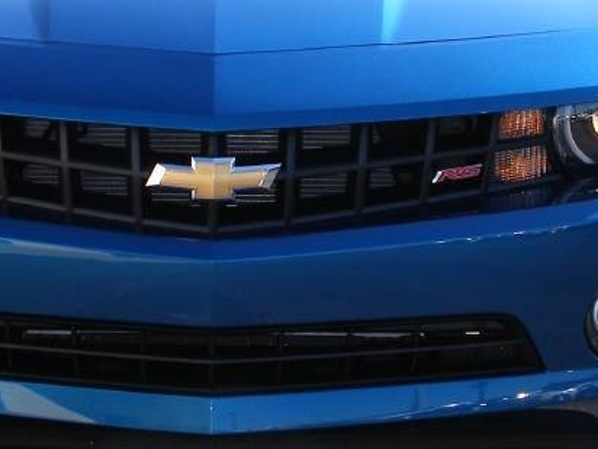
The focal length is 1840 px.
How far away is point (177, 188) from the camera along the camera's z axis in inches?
118

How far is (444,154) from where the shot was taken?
3064 mm

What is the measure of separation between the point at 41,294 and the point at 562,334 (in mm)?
860

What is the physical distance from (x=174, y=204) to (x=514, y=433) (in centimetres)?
69

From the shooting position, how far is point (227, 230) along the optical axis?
2981mm

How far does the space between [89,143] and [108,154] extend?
0.04 metres

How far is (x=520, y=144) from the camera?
10.2 feet

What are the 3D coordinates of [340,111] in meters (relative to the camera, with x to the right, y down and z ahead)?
(0.07, -0.18, 2.98)

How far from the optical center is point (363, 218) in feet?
9.96

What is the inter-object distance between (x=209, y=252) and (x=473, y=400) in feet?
1.67

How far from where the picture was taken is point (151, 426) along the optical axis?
3.00 m

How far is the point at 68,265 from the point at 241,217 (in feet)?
0.96

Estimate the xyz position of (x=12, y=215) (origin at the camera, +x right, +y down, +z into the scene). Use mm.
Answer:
(-470, -14, 3018)

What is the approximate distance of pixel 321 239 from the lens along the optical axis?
9.74 feet

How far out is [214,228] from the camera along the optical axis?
298 cm

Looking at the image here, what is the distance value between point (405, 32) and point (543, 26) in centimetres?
26

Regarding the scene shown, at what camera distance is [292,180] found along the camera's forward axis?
3003 mm

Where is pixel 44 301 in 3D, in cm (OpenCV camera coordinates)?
(-41, 12, 296)
